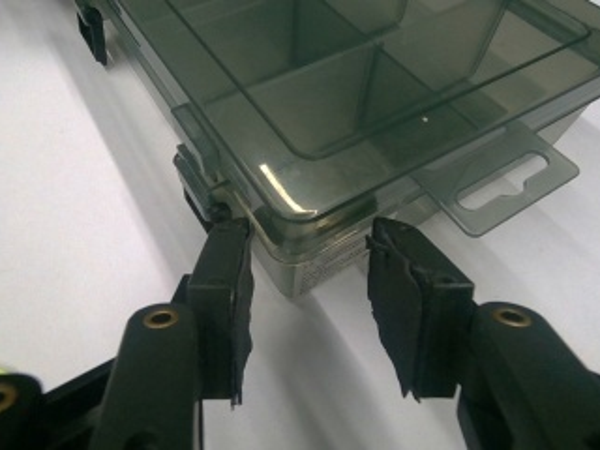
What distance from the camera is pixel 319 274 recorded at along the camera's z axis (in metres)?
0.124

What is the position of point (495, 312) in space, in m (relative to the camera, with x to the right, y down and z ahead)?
(0.032, 0.014, 0.070)

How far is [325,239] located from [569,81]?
0.086 m

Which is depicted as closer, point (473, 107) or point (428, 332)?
point (428, 332)

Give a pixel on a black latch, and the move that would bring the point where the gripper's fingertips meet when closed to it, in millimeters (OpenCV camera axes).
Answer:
[201, 197], offset (-28, -14, -7)

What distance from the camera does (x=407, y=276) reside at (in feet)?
0.253

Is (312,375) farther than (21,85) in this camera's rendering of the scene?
No

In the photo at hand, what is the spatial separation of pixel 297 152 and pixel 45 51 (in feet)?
0.558

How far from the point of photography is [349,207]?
92 mm

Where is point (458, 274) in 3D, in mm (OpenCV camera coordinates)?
(28, 9, 74)

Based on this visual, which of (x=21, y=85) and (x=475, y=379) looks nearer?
(x=475, y=379)

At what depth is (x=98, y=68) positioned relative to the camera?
186mm

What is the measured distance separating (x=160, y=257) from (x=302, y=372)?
6.0 cm

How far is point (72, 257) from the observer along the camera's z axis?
13.4 centimetres

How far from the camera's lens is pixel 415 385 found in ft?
0.248

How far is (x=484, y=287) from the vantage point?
0.136 meters

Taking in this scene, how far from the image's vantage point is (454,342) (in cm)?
7.3

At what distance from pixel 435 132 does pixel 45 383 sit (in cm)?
12.8
